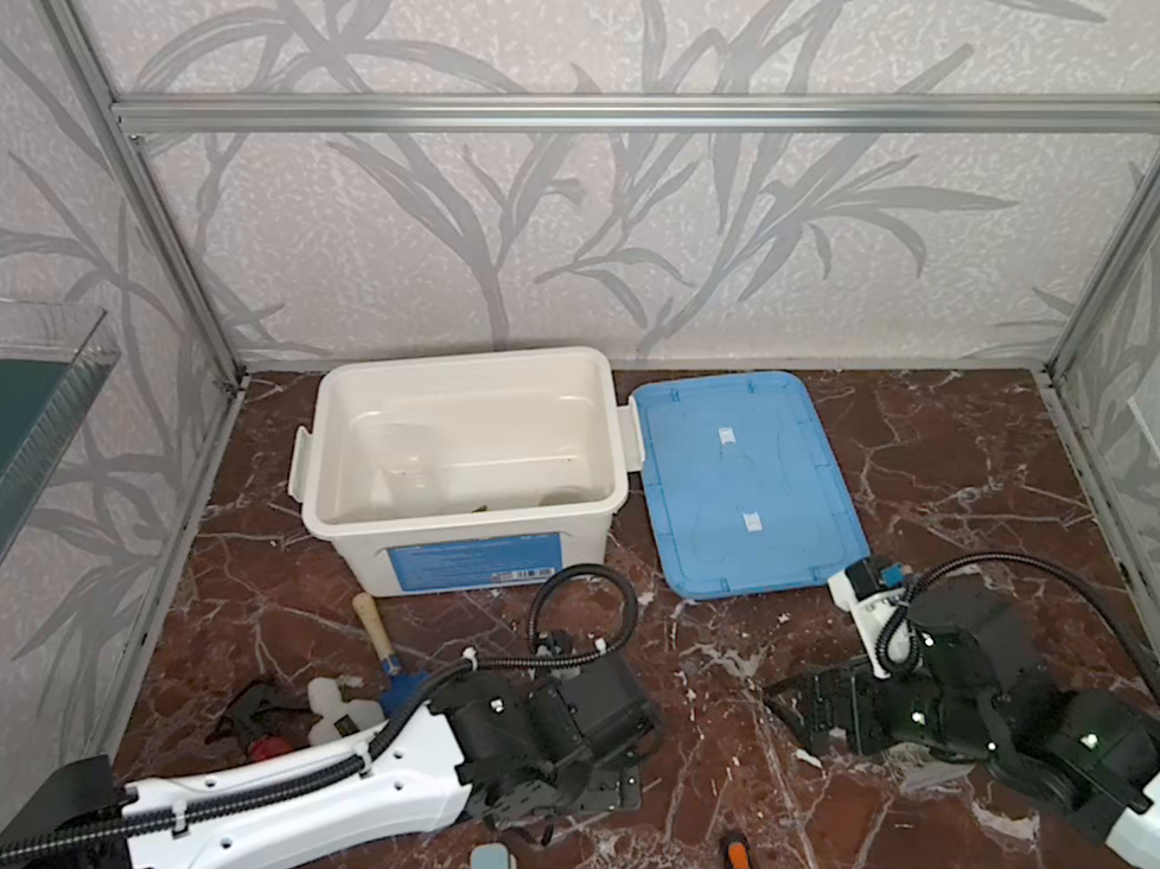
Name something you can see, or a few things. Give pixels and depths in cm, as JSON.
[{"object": "orange handled screwdriver", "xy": [741, 863], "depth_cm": 79.2}, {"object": "aluminium frame profile", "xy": [144, 114], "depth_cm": 95.7}]
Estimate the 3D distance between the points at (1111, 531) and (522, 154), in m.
0.864
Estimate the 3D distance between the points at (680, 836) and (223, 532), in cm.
64.4
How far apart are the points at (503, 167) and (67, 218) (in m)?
0.472
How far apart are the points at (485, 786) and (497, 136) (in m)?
0.744
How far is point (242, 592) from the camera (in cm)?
101.3
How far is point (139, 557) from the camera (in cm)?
106.1
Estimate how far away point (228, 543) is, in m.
1.053
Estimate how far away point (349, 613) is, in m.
0.985
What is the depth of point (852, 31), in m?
0.927
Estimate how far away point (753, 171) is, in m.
1.055
